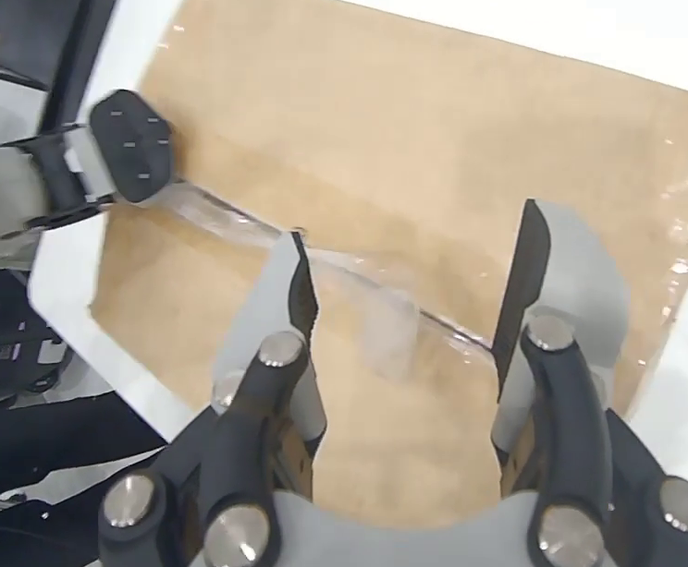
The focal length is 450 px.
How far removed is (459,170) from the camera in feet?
0.593

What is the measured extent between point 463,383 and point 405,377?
0.026m

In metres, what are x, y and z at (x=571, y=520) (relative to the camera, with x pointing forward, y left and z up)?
(0.060, -0.030, -0.032)

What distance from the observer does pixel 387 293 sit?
19.6 centimetres

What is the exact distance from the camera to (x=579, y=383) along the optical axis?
74 millimetres

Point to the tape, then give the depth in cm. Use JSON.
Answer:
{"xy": [365, 282], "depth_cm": 20.0}

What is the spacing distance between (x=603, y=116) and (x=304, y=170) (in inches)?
5.45

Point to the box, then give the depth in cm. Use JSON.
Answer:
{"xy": [401, 124], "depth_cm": 19.5}

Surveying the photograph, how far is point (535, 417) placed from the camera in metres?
0.076

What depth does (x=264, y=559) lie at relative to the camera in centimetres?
6.4

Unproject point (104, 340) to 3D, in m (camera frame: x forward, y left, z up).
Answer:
(0.571, 0.267, -0.063)

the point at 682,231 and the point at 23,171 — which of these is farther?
the point at 23,171

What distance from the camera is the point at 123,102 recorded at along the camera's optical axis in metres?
0.245

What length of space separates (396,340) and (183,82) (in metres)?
0.197

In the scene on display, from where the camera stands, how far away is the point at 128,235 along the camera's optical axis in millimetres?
304

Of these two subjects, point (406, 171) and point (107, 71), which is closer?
point (406, 171)

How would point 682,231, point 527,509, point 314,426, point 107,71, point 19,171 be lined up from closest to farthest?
point 527,509, point 314,426, point 682,231, point 19,171, point 107,71

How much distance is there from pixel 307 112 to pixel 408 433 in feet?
0.515

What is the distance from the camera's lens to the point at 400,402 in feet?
0.664
